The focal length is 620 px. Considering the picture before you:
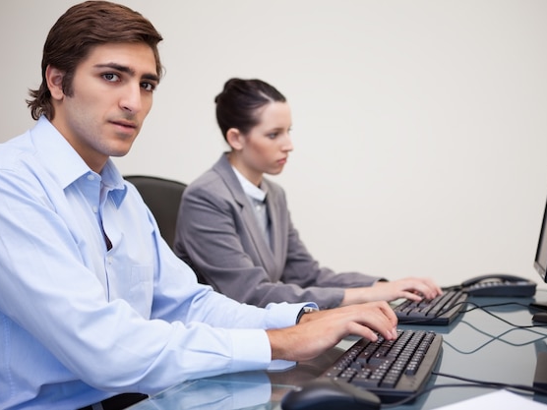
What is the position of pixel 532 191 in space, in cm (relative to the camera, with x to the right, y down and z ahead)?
(123, -7, 290)

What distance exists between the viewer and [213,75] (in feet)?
9.49

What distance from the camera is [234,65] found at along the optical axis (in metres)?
2.90

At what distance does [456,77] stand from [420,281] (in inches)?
58.1

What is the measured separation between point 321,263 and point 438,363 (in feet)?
6.34

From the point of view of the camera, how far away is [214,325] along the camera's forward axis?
4.52 ft

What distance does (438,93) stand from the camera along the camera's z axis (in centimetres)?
293

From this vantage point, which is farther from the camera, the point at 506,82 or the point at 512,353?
the point at 506,82

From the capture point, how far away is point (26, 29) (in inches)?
106

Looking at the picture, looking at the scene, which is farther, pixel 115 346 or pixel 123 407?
pixel 123 407

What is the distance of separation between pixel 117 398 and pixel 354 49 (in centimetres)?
214

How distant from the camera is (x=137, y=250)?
1.35 m

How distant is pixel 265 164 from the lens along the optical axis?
89.7 inches

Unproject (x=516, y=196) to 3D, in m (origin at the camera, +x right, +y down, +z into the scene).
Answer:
(1.15, -0.04, 2.91)

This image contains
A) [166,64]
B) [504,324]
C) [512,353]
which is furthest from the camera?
[166,64]

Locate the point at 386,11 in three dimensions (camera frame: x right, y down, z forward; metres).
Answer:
(0.53, -0.91, 2.90)

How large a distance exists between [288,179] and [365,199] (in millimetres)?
382

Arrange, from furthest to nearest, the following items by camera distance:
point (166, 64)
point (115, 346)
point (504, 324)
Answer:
point (166, 64)
point (504, 324)
point (115, 346)

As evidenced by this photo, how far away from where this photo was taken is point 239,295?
188cm

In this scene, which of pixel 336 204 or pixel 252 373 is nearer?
pixel 252 373

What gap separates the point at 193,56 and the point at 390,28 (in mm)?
936

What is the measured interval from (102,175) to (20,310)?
0.43 m

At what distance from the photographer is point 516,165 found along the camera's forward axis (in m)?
2.91
